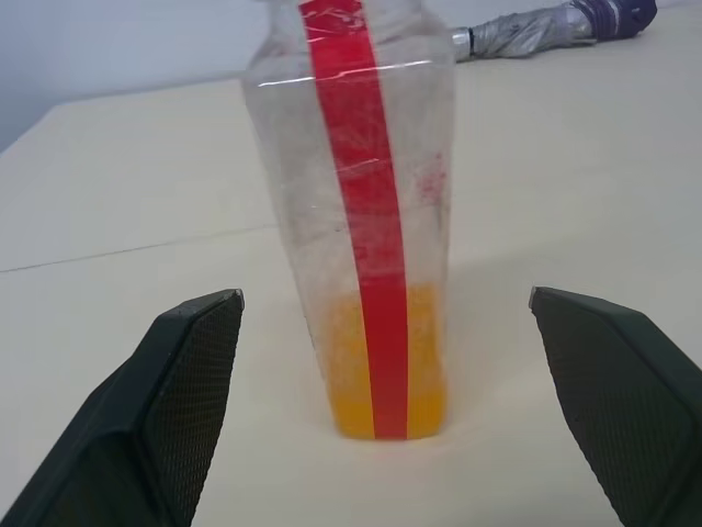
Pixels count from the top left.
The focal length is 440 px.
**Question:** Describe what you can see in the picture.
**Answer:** A clear bottle with a red stripe and some orange liquid in it stands on a pale surface between two dark gripper fingers, with a silver and dark purple object lying behind it.

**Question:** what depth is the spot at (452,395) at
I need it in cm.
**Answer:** Approximately 16.0 cm

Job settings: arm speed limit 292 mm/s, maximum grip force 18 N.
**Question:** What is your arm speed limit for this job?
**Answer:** 292 mm/s

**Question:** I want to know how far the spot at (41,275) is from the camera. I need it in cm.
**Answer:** Approximately 24.5 cm

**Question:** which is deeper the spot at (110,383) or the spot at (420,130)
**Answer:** The spot at (420,130)

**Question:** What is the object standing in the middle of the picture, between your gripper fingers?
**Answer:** A clear plastic bottle

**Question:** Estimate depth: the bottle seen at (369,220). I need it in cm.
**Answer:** Approximately 10.5 cm

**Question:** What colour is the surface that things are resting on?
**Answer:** Cream or off-white

